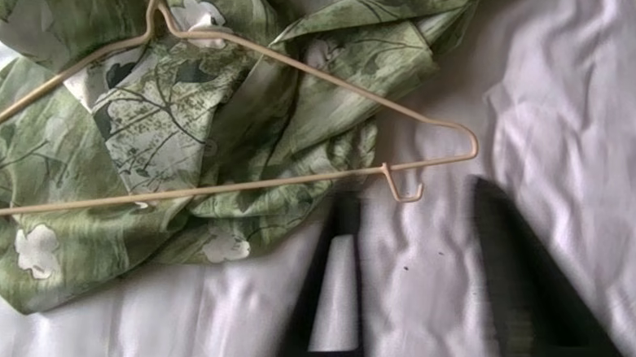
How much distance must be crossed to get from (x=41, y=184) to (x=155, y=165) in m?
0.08

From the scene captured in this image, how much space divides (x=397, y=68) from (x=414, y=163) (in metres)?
0.07

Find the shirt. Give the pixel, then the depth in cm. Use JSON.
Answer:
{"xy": [221, 78], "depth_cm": 33.8}

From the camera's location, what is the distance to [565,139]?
396 mm

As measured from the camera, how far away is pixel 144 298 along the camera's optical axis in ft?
1.32

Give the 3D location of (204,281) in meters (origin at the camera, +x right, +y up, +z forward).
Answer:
(-0.085, -0.079, 0.404)

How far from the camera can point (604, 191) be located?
39.5cm

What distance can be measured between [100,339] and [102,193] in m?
0.12

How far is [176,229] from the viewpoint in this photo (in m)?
0.38

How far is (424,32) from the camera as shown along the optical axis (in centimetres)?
36.2

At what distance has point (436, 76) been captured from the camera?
399 millimetres

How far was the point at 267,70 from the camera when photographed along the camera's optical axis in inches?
13.79

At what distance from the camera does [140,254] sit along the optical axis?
378 mm

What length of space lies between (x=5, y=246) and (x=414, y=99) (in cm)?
30.6

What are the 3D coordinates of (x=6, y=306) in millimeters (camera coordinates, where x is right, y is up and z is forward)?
(-226, -94, 405)
